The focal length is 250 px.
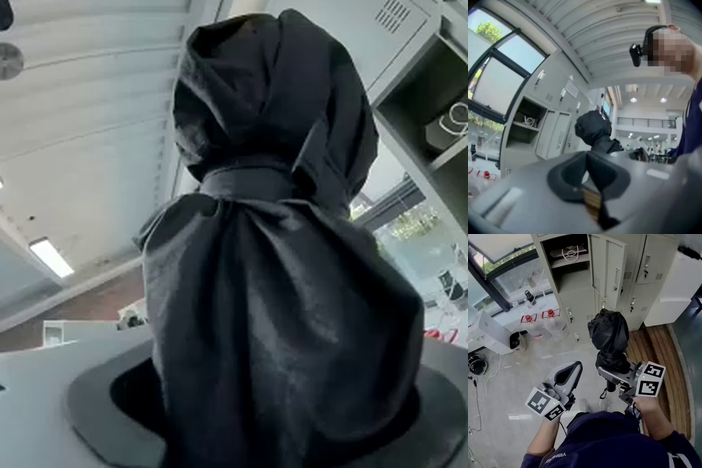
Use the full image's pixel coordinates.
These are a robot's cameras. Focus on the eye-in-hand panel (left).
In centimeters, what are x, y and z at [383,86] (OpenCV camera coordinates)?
(34.2, -33.3, 45.6)

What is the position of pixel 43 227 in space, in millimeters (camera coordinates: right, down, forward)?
(-2141, -5, 2561)

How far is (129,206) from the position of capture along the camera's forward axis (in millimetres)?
3246

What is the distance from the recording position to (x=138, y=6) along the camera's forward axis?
1161mm

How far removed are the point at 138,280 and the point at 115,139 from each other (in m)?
2.672

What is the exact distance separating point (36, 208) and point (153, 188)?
1392mm

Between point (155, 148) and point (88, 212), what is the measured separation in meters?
1.128

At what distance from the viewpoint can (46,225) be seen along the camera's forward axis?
2576 millimetres

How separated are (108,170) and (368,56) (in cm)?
256.0

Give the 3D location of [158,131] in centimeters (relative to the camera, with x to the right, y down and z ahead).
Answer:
(-76.6, -98.5, 234.3)

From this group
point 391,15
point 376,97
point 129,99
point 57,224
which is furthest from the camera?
point 57,224

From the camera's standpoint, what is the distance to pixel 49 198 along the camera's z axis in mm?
2274

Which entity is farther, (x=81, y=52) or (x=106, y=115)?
(x=106, y=115)

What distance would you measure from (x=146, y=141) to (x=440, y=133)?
8.006ft

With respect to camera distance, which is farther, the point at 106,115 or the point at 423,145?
the point at 106,115

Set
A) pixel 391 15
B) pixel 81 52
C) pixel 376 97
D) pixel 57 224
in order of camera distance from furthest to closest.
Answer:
pixel 57 224 → pixel 81 52 → pixel 376 97 → pixel 391 15

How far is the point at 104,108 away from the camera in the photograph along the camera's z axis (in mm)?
1764

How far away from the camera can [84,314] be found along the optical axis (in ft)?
12.339

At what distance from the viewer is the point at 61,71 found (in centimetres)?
130.1

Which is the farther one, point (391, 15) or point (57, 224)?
point (57, 224)

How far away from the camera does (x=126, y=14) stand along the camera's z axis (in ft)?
3.872

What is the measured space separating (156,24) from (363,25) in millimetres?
1558

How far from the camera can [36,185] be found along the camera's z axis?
202.7 cm
